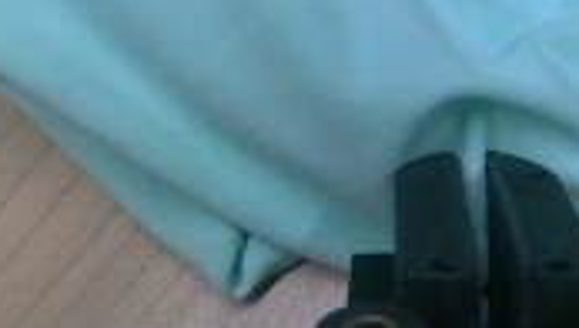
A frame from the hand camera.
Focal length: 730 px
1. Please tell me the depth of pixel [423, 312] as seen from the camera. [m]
I'd say 0.075 m.
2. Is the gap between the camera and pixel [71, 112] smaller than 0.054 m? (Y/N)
N
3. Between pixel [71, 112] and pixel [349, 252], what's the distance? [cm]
approx 4.2 cm
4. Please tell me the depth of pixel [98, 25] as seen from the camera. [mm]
That's 106 mm.
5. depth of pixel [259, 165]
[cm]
Maybe 10.2 cm.
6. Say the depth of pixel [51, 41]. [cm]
I'd say 10.6 cm.
